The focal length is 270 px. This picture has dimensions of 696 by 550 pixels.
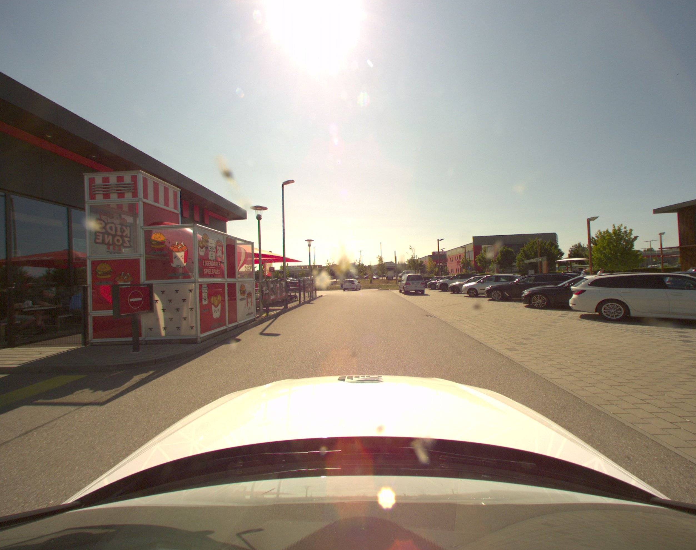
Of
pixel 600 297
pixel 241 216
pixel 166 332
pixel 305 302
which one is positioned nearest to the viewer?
pixel 166 332

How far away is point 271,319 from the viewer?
954 centimetres

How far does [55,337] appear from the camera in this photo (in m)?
7.04

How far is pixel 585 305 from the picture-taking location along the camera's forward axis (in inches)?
332

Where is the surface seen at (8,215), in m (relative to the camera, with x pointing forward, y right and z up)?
(8.20, -9.94, 1.71)

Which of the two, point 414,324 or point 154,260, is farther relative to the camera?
point 414,324

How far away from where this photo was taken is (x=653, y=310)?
24.3 feet

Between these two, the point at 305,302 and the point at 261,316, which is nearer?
the point at 261,316

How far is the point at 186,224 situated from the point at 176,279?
197 cm

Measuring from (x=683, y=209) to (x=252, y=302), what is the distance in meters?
52.8

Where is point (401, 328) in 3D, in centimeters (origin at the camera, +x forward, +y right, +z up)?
(771, 156, -152)

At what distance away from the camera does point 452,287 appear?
73.0 feet

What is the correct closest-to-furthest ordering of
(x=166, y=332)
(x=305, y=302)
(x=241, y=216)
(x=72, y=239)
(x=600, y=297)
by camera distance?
(x=166, y=332)
(x=600, y=297)
(x=72, y=239)
(x=305, y=302)
(x=241, y=216)

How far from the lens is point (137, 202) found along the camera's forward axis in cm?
603

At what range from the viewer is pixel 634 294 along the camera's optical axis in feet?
25.1

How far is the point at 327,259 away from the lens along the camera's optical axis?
43.9m

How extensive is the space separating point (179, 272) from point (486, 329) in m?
8.42

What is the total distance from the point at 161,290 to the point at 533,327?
951cm

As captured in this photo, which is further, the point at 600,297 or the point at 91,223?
the point at 600,297

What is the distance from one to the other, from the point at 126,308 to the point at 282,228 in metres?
7.53

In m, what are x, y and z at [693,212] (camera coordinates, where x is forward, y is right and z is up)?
(32.09, 42.89, 7.64)

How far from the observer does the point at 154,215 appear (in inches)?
250

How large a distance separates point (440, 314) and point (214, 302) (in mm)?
8105
